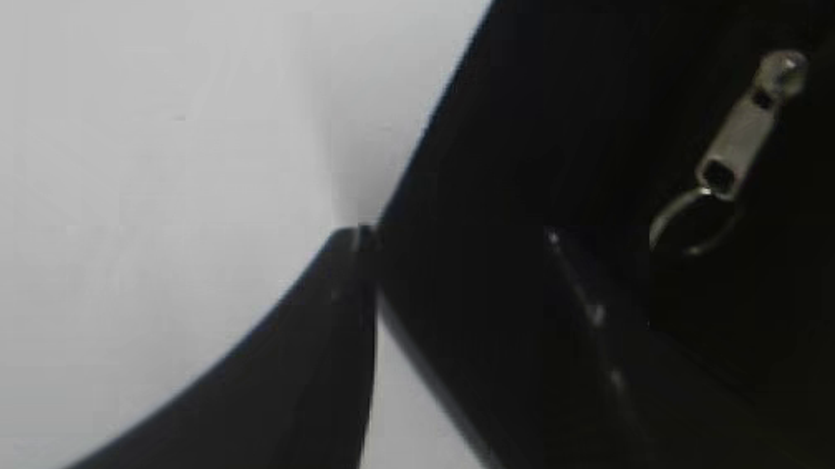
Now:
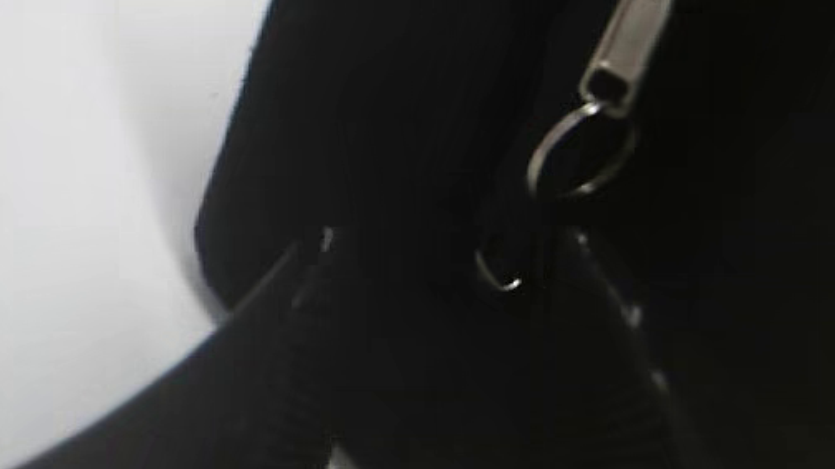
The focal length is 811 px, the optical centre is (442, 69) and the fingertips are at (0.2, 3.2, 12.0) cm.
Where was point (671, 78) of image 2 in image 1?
[768, 177]
